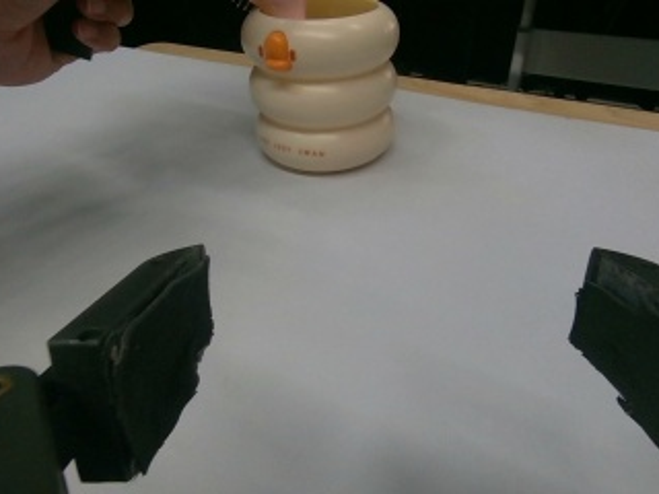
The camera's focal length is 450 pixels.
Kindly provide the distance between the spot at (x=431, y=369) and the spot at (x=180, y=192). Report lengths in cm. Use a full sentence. From the spot at (x=431, y=369) to the spot at (x=180, y=192) it is 21 cm.
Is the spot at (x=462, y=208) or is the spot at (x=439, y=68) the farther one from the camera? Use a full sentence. In this photo, of the spot at (x=462, y=208) and the spot at (x=439, y=68), the more distant one is the spot at (x=439, y=68).
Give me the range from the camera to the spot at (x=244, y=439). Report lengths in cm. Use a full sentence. Relative to the camera, the spot at (x=244, y=439) sits at a depth of 17 cm.
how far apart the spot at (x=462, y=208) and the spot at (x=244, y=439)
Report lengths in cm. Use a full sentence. The spot at (x=462, y=208) and the spot at (x=244, y=439) are 18 cm apart.
